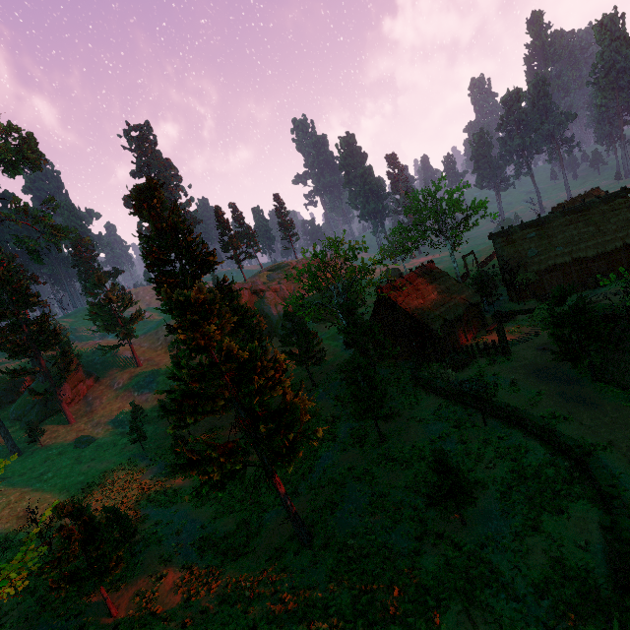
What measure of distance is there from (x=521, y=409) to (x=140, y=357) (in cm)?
5818

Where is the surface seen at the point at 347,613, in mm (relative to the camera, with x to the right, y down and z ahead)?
(1217, 11026, 11625)

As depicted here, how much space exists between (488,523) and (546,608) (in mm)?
3346

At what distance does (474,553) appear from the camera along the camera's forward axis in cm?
1216

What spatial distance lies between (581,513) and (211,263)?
26064 millimetres

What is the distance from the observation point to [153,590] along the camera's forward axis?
53.4 feet

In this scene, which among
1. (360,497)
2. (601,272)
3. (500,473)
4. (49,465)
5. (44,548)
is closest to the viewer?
(44,548)

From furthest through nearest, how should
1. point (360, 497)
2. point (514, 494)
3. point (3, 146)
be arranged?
point (3, 146) > point (360, 497) > point (514, 494)

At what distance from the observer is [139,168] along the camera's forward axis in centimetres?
7206

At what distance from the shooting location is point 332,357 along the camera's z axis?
4209cm

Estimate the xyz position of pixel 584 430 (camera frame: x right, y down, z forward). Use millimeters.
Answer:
(13595, 5841, 15906)

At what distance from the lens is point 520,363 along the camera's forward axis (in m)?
23.5

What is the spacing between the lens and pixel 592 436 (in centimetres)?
1540

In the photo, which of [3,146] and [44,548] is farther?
[3,146]

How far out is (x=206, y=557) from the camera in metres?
17.8

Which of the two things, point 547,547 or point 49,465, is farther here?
point 49,465

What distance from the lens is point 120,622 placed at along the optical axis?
14734 mm

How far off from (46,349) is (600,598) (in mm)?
54720

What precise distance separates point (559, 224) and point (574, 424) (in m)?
27.0

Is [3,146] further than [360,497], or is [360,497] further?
[3,146]

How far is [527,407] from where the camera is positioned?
18984 millimetres

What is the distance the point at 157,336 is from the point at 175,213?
151ft

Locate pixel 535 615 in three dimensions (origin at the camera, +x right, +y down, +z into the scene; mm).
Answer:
(6793, 9286, 9727)
